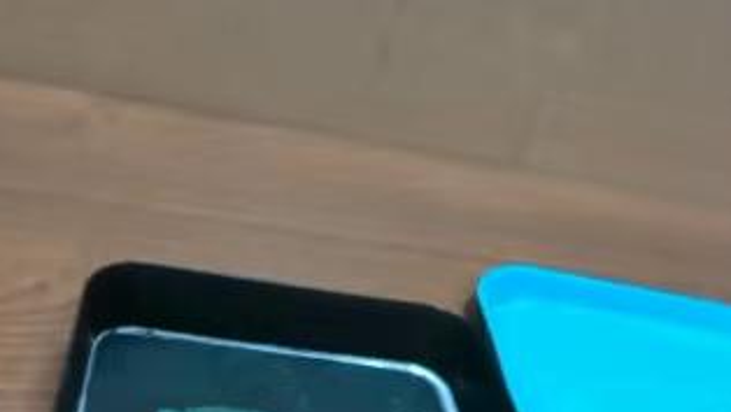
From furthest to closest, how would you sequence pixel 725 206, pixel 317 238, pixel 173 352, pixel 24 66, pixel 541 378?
pixel 725 206, pixel 24 66, pixel 317 238, pixel 541 378, pixel 173 352

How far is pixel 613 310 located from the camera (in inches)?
19.70

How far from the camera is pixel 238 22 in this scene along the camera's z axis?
1.920ft

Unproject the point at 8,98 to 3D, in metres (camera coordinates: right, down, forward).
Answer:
(-0.263, -0.079, 0.531)

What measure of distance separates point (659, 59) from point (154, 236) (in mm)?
459

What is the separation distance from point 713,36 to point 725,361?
0.305 m

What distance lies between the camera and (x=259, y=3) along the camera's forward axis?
0.581 metres

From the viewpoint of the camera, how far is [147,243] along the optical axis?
0.425m

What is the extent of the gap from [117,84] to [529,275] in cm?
34.7

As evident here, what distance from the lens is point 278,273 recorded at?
437mm

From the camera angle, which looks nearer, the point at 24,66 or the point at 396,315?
the point at 396,315

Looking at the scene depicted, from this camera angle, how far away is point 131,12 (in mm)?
567

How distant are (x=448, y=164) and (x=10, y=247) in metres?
0.373

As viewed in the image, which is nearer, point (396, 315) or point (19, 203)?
point (396, 315)

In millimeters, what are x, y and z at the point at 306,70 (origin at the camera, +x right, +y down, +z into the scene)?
(-50, -109, 614)

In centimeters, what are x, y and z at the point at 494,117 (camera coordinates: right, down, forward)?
(10.8, -7.6, 66.6)

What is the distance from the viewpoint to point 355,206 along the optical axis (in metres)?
0.538

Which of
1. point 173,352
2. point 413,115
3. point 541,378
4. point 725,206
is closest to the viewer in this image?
point 173,352

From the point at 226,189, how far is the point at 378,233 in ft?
0.348

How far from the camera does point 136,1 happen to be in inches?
22.16

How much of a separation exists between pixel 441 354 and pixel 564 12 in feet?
1.181

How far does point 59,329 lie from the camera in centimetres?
34.3
